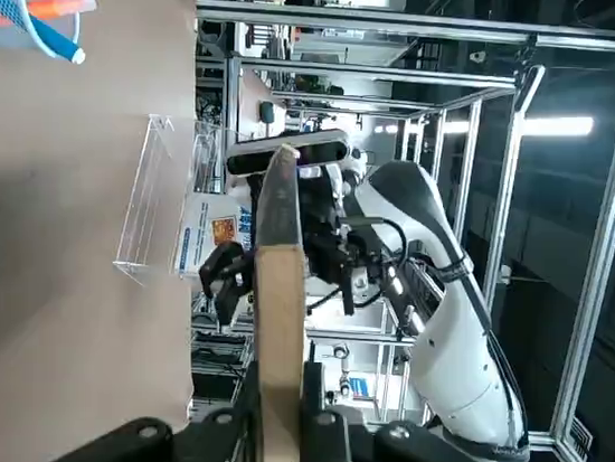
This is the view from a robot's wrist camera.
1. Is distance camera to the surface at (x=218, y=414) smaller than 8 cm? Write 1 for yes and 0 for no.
0
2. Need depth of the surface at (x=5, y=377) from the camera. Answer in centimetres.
About 49.2 cm.
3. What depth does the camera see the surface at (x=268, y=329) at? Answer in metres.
About 0.118 m.
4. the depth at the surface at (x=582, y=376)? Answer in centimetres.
About 125.9 cm.
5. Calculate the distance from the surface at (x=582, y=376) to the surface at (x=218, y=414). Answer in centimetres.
About 147.4 cm.
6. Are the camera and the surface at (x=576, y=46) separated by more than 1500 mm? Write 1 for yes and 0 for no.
0
